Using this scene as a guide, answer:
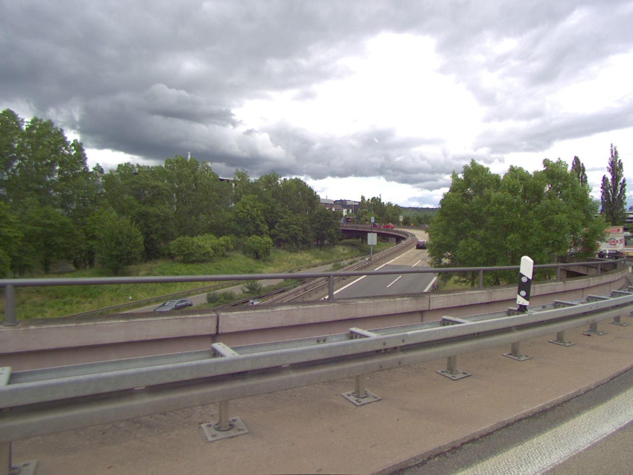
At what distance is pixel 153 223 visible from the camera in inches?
2541

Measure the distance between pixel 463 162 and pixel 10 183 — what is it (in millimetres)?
59382

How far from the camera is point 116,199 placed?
68547mm

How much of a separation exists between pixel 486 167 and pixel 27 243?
1991 inches

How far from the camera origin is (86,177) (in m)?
61.5

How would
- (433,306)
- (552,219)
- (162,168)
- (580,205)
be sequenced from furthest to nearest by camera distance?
1. (162,168)
2. (580,205)
3. (552,219)
4. (433,306)

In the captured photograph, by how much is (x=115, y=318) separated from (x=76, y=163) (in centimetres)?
3305

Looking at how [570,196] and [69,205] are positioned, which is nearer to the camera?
[570,196]

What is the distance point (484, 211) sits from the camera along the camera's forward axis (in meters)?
18.4

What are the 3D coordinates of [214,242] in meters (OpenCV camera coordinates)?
(-19.27, 0.84, 73.66)

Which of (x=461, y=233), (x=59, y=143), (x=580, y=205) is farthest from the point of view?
(x=59, y=143)

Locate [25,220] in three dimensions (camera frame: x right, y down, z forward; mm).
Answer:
(-37421, -2106, 49934)

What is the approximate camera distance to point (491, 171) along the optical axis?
2024cm

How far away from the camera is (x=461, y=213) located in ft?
66.0

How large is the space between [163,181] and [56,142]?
2217 centimetres

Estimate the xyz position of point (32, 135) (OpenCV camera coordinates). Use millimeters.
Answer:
(-41174, -14239, 56357)

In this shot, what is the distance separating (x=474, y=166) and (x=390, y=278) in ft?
70.9

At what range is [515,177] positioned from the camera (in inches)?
717

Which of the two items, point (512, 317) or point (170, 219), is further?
point (170, 219)

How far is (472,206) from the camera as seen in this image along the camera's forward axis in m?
19.3

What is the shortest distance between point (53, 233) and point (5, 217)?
261 inches

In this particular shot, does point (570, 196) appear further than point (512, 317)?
Yes

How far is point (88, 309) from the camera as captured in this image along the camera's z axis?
38480 millimetres
